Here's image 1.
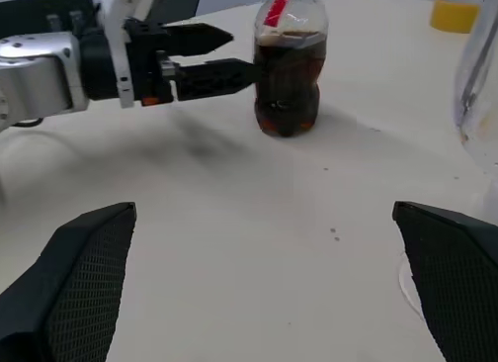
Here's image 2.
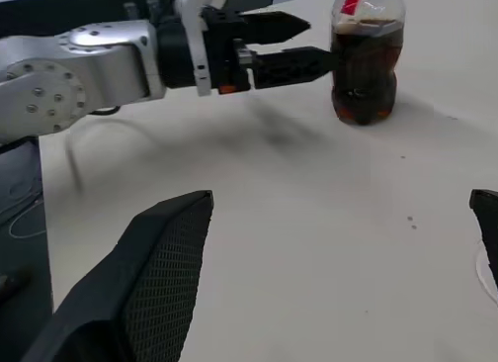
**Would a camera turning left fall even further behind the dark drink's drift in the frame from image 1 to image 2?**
yes

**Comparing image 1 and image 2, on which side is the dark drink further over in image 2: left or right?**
right

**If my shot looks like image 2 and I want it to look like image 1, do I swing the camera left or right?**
right

